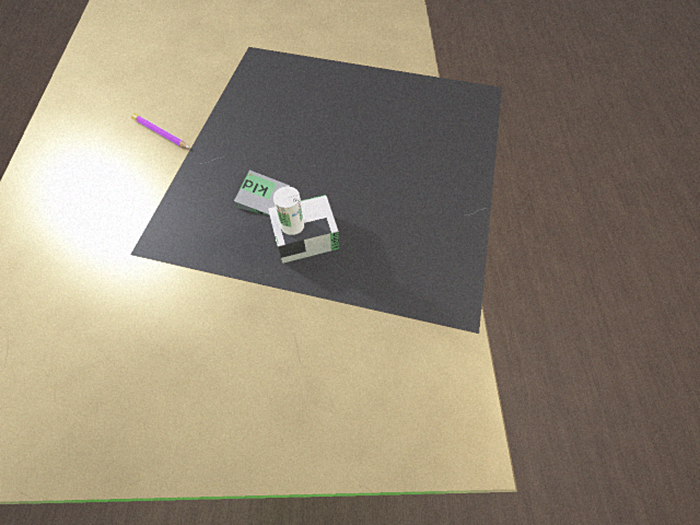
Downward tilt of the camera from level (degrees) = 62
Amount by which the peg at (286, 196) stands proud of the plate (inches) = 2
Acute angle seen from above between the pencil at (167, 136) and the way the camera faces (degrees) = 57
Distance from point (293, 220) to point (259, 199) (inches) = 4
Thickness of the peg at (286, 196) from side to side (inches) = 1
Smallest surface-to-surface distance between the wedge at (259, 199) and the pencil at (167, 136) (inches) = 4
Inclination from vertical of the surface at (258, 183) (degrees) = 75
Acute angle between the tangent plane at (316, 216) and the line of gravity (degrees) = 90
